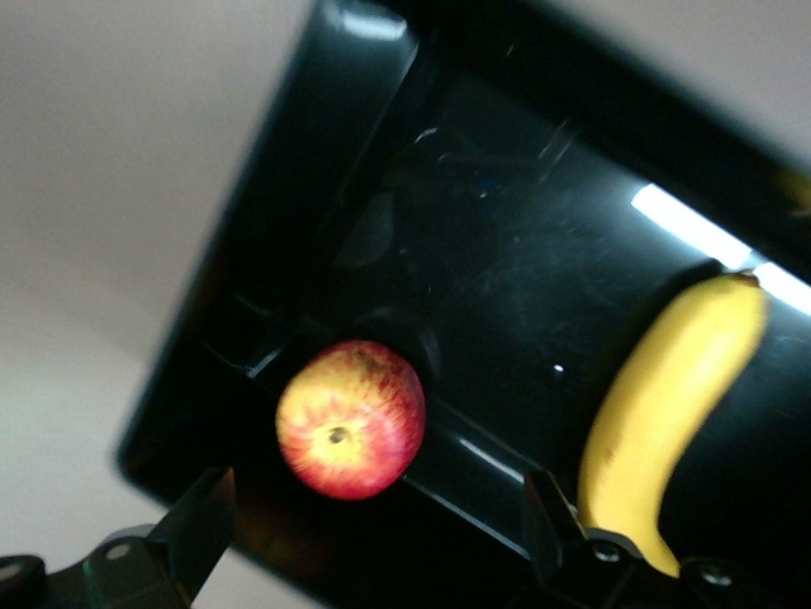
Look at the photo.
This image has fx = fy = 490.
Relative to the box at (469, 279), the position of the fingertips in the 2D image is lower.
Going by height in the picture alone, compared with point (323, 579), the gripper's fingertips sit higher.
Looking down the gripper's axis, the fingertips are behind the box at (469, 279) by 104 millimeters.
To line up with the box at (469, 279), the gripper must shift right.
